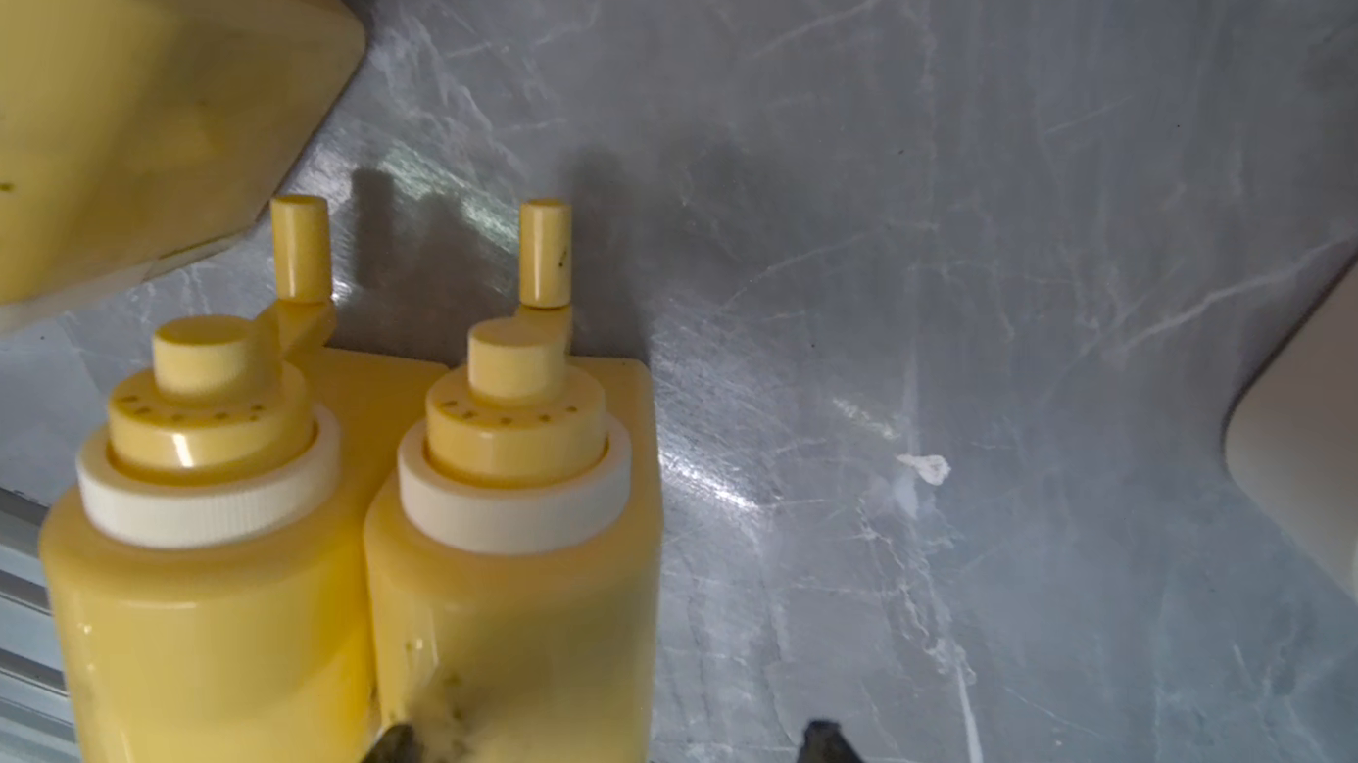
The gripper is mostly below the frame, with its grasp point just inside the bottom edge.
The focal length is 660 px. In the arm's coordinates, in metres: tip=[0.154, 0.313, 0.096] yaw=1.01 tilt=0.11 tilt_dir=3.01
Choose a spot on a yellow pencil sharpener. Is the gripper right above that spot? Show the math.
Yellow pencil sharpener: at (517, 604)
Going straight down, the gripper lands at: (617, 742)
Error right in the image ≈ -0.013 m
Error up in the image ≈ 0.026 m
Image right, in the arm's axes = (cos(yaw), sin(yaw)) = (cos(1.01), sin(1.01)) = (0.532, 0.847)
Image up, in the arm's axes = (-sin(yaw), cos(yaw)) = (-0.847, 0.532)
Move = error right × image right + error up × image up = -0.013 × (0.532, 0.847) + 0.026 × (-0.847, 0.532) = (-0.029, 0.003) m
Target = tip + move = (0.154, 0.313) + (-0.029, 0.003) = (0.125, 0.316) m
Distance to move = √((-0.029)² + 0.003²) = 0.029 m
Lined up (within 0.02 m)? 0.029 ≥ 0.02, so no
